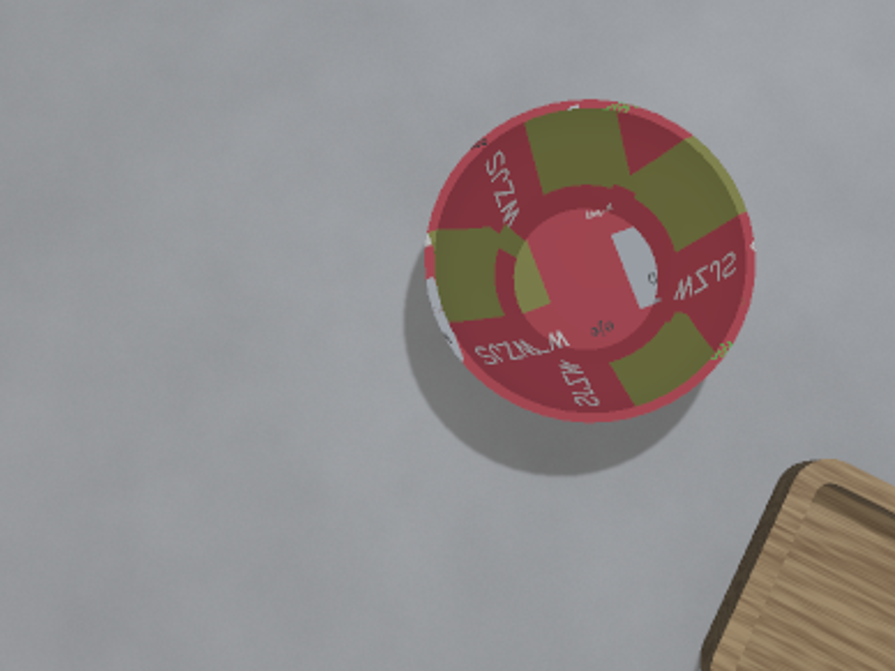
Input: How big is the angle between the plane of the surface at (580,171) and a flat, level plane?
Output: 53°.
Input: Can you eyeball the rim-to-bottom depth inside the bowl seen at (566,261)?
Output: 3 centimetres.
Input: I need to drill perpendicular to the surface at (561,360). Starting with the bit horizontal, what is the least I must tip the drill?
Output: 38°.
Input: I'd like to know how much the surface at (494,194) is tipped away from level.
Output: 54°.
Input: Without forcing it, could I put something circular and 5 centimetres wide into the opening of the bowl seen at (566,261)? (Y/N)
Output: Y.
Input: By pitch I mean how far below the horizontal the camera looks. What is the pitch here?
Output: 80°.
